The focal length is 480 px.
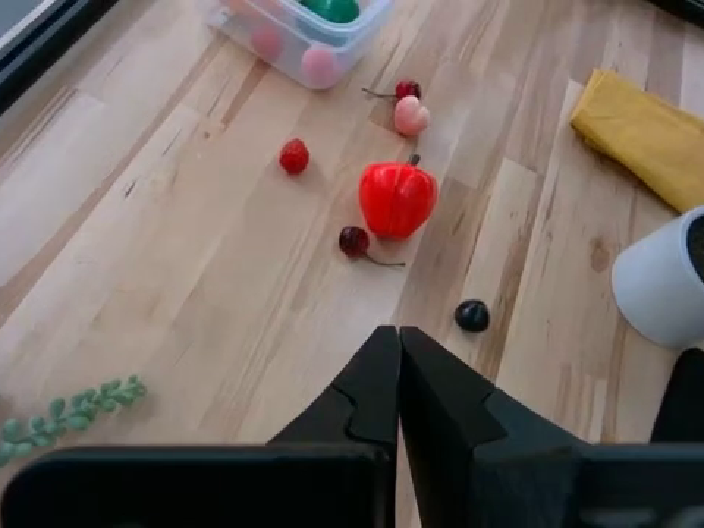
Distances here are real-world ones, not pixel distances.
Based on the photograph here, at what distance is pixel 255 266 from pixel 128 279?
8.4 centimetres

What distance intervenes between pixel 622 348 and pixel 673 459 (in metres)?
0.398

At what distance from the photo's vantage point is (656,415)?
359 millimetres

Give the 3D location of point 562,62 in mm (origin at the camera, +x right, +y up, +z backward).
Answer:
(228, 218, -508)

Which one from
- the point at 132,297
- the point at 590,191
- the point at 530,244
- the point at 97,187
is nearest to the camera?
the point at 132,297

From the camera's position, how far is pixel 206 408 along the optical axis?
0.973 ft

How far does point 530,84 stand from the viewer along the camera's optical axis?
1.581 ft

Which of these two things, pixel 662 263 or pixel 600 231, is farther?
pixel 600 231

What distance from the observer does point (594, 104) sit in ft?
1.526

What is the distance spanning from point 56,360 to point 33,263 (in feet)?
0.222

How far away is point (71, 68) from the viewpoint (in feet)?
1.229

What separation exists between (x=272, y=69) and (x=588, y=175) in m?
0.309

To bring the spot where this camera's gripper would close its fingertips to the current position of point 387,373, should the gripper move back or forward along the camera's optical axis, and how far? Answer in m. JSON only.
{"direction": "back", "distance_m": 0.030}

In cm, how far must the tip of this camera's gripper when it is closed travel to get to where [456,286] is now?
26.9

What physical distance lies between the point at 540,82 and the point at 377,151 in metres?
0.212

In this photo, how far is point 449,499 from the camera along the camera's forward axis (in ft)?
0.219

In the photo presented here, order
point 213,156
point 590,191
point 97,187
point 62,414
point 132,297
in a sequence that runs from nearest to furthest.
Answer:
point 62,414
point 132,297
point 97,187
point 213,156
point 590,191

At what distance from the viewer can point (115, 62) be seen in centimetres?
38.5

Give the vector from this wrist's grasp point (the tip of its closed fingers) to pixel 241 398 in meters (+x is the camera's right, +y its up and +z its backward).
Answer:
(-0.083, -0.066, -0.194)

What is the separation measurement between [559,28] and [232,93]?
0.381m

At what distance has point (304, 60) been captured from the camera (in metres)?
0.384

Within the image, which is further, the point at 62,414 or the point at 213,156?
the point at 213,156

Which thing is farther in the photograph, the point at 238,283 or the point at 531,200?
the point at 531,200

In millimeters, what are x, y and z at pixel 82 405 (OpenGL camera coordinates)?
(-155, -82, -275)

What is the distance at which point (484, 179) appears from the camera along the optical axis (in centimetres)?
41.8

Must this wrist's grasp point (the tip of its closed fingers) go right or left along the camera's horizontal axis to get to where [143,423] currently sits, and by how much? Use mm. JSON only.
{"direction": "left", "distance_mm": 138}

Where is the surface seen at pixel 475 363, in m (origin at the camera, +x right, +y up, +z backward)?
(0.091, -0.073, -0.347)
